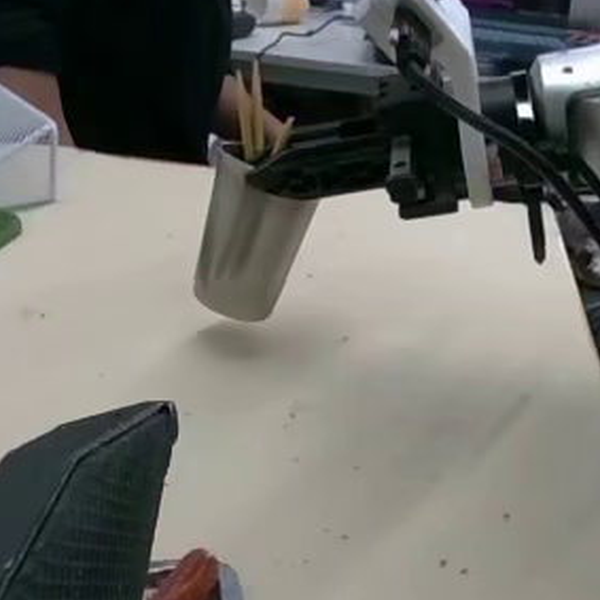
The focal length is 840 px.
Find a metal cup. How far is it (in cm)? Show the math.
Position in the image: (253, 232)
Edges: (206, 223), (293, 258)
Size in pixels = sqrt((293 - 206)^2 + (258 - 223)^2) = 94 px
Real size: about 5.0 cm
Distance from the camera = focal length * real size / size in pixels = 840 * 5.0 / 94 = 44.7 cm
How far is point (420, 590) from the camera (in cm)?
35.3
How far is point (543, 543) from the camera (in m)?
0.39
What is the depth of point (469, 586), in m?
0.36
